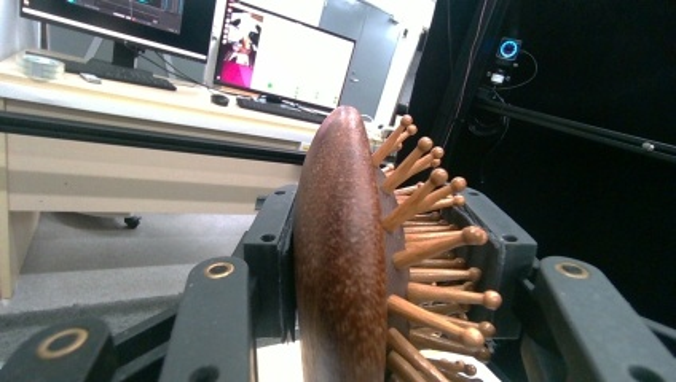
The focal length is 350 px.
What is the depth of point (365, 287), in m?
0.067
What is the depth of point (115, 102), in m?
1.011
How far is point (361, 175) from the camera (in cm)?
7.9
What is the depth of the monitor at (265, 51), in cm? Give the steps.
Real size ≈ 58.9 cm
Endpoints: (221, 41), (346, 71)
Size in pixels = √((346 − 221)² + (71 − 41)²) = 129 px
Distance = focal length × real size / size in pixels = 350 × 58.9 / 129 = 159.8 cm
